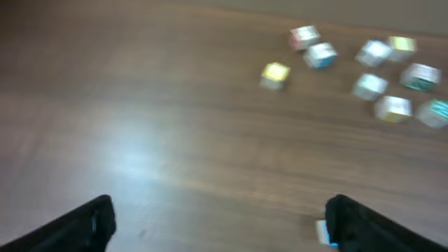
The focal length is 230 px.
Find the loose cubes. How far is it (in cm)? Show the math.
Position in the image: (371, 85)
Endpoints: (364, 99), (375, 75)
Span in the image = sqrt((375 - 364)**2 + (99 - 75)**2) = 26 px
Real span ~ 4.3 cm
Depth = focal length * real span / span in the image = 230 * 4.3 / 26 = 38.0 cm
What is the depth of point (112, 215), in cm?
9.5
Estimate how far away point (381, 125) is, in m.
0.379
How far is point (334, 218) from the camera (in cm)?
9.2
